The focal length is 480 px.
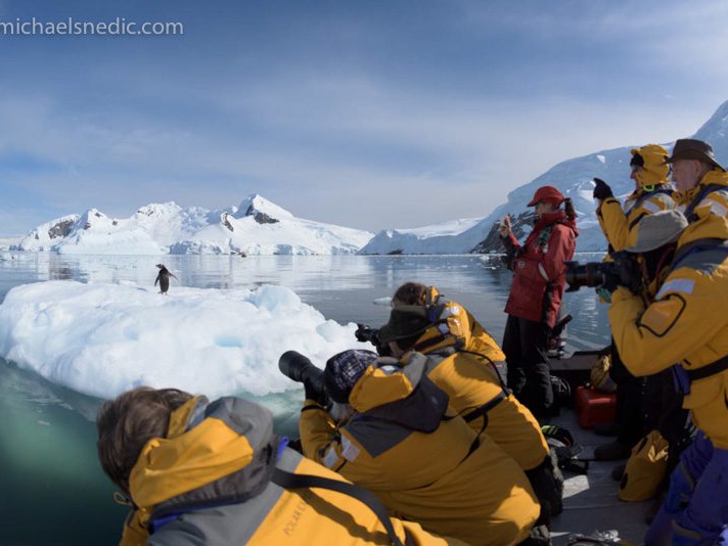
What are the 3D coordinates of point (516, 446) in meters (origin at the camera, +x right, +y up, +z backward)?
(0.79, -0.90, -2.45)

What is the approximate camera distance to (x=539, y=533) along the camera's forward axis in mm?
2218

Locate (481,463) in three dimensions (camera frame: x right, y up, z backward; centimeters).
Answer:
(48, -79, -194)

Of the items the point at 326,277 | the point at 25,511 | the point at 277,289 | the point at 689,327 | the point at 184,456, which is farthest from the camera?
the point at 326,277

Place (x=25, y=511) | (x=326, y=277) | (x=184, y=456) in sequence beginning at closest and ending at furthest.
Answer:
(x=184, y=456), (x=25, y=511), (x=326, y=277)

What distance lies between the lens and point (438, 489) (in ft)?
6.22

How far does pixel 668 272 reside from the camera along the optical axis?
6.71 feet

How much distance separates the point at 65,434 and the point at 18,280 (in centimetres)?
2940

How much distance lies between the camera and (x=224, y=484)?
1.08 metres

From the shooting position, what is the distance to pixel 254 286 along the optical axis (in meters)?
27.3

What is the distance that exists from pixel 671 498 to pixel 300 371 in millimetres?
1892

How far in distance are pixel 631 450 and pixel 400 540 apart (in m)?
2.74

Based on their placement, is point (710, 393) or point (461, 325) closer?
point (710, 393)

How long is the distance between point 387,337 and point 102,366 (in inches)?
198

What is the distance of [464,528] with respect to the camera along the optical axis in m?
1.94

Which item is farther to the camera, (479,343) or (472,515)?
(479,343)

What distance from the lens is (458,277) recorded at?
111 feet

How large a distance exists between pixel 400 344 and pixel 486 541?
3.29 ft

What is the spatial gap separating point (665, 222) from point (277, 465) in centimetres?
178

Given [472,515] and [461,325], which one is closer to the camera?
[472,515]

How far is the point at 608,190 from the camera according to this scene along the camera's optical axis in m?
2.85

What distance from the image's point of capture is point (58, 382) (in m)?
6.38

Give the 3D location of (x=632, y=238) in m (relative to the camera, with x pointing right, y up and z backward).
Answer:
(1.41, 0.18, -2.46)
